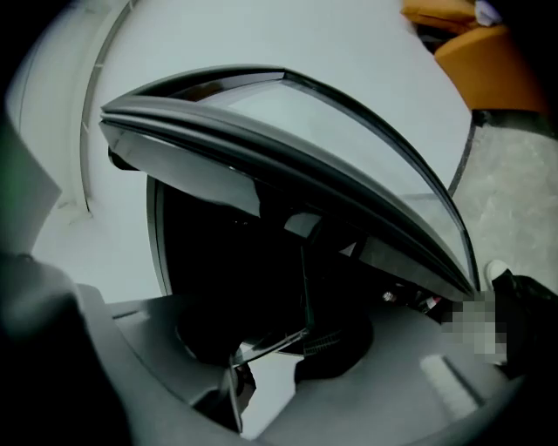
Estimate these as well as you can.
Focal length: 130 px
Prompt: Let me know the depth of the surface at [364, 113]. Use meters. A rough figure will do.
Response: 0.23 meters

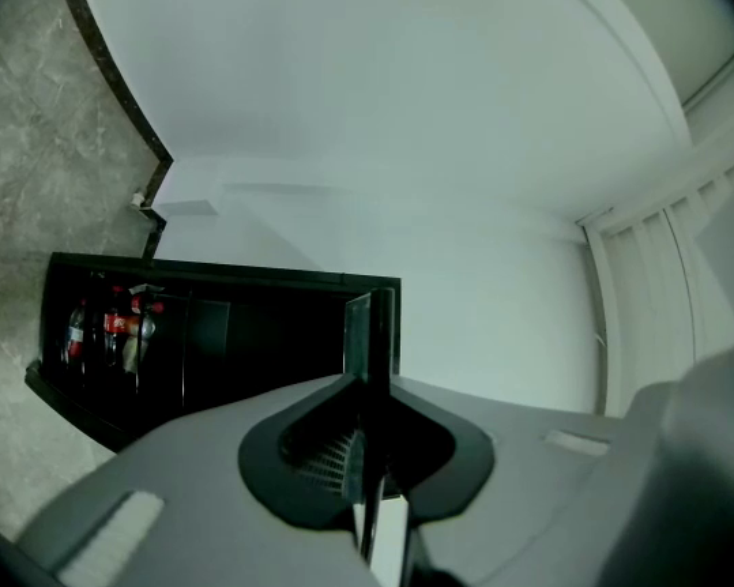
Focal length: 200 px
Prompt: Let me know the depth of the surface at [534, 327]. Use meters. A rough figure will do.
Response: 0.90 meters

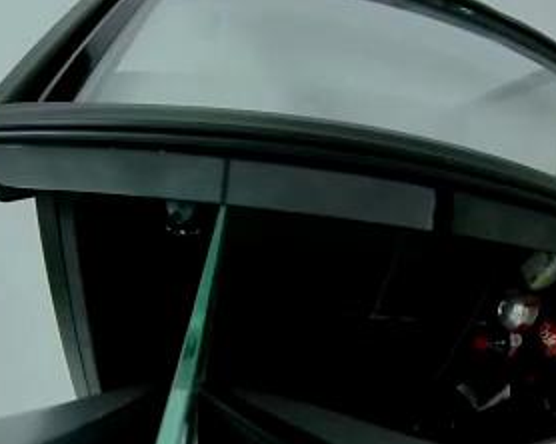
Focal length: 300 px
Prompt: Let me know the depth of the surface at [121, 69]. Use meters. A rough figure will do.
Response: 0.19 meters

